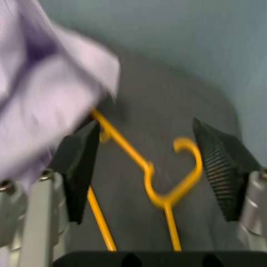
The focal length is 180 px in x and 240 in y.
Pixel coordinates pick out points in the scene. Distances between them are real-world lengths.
**Question:** Please give distance of the spot at pixel (250, 140) from the spot at pixel (99, 166).
**Answer:** 33.1 centimetres

**Question:** What distance separates the spot at pixel (250, 140) from the camera?
**Answer:** 40.0 centimetres

**Question:** In the actual world, the spot at pixel (194, 155) is how far from the spot at pixel (263, 159)?
**Answer:** 13.4 centimetres

**Question:** When you look at this picture and think about how far things are from the camera, which would you say is nearer, the spot at pixel (99, 166) or the spot at pixel (194, 155)?
**Answer:** the spot at pixel (99, 166)

**Question:** How far does the spot at pixel (263, 159) lie from the point of view of this shot?
**Answer:** 35.1 centimetres

